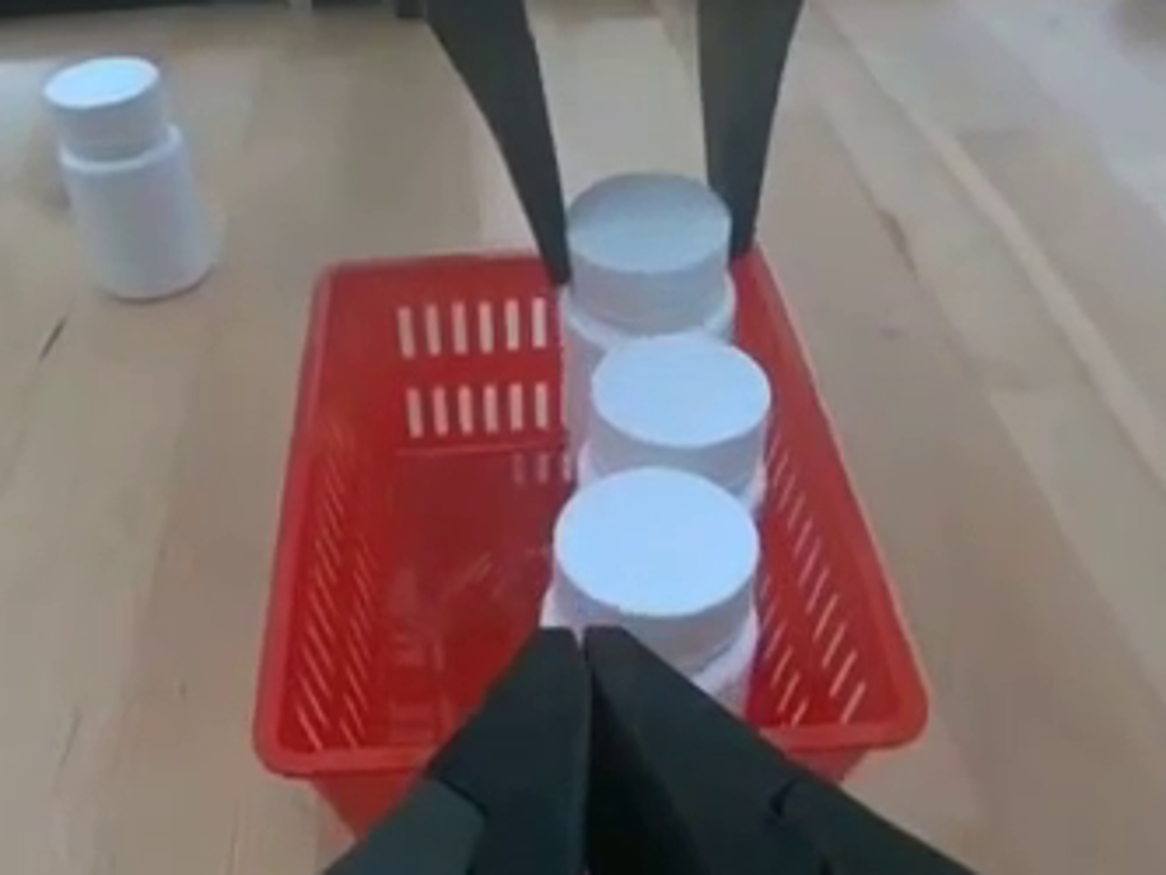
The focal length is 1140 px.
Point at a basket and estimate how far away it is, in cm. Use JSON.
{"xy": [428, 474], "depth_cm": 31.2}
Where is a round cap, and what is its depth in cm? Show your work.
Pixel: (646, 222)
Opposite edges: (572, 253), (726, 253)
Size in the image = 726 − 572 = 154 px
Physical size ≈ 3.2 cm
Depth = focal length × physical size / size in the image = 1140 × 3.2 / 154 = 23.7 cm
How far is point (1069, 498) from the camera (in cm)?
29.2
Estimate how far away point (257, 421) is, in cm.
33.4
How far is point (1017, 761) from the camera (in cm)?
23.2
